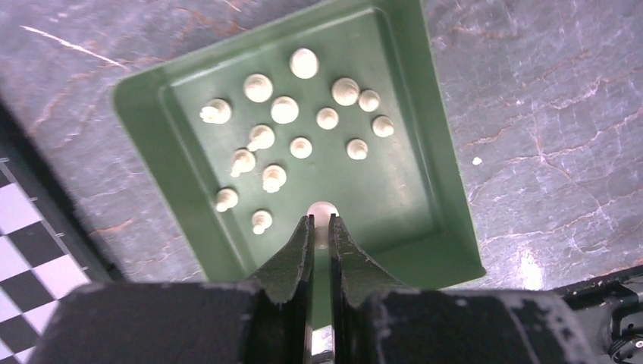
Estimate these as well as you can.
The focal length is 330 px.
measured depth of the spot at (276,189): 263 mm
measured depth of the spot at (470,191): 279 mm
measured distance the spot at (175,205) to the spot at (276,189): 79 mm
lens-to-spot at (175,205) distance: 210 mm
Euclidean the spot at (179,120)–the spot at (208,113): 30 mm
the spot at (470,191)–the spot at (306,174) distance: 140 mm
